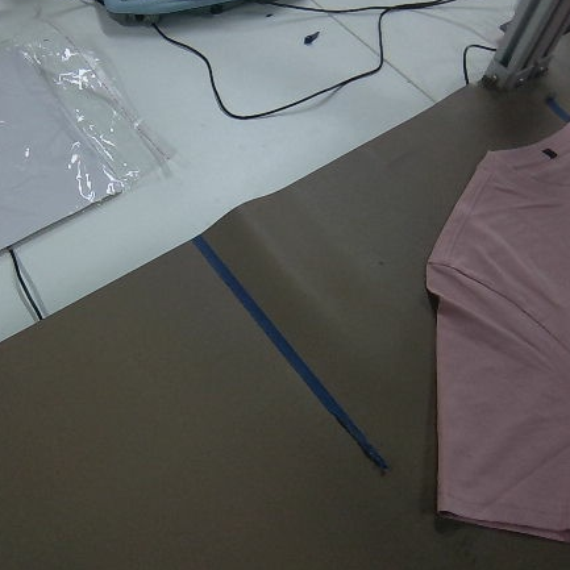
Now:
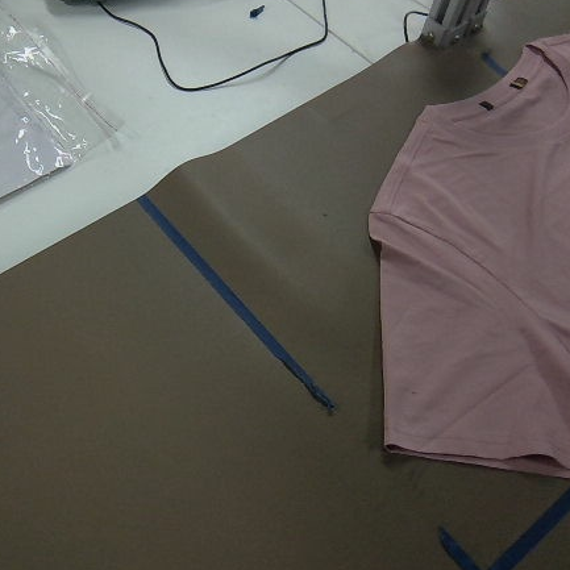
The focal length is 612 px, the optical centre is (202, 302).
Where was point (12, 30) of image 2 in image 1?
[67, 52]
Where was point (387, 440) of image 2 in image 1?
[441, 505]
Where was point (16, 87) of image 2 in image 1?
[69, 110]
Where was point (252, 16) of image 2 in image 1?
[306, 42]
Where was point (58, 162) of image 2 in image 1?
[110, 189]
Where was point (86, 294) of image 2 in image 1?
[140, 336]
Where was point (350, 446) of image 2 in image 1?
[403, 509]
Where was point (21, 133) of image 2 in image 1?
[74, 158]
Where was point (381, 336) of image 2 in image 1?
[436, 394]
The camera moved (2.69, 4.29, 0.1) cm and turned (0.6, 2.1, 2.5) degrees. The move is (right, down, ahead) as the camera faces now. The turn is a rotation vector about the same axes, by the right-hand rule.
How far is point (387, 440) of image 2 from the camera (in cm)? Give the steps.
In image 1: (441, 505)
Lens distortion: small
Without the rotation = (441, 505) rotated by (-0.6, -2.1, -2.5) degrees = (425, 499)
Disparity in y = 499 - 440 = 59 px
Pixels from centre = 499 - 302 = 197 px
Depth = (focal length * move down - pixels from centre * move ahead) / disparity = (612 * 4.29 - 197 * 0.1) / 59 = (2625.48 - 19.7) / 59 = 2605.78 / 59 = 44.2 cm
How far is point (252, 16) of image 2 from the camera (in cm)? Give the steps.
In image 1: (306, 42)
Lens distortion: small
Without the rotation = (306, 42) rotated by (-0.6, -2.1, -2.5) degrees = (271, 47)
Disparity in y = 47 - 16 = 31 px
Pixels from centre = 47 - 302 = -255 px
Depth = (focal length * move down - pixels from centre * move ahead) / disparity = (612 * 4.29 - (-255) * 0.1) / 31 = (2625.48 - (-25.5)) / 31 = 2650.98 / 31 = 85.5 cm
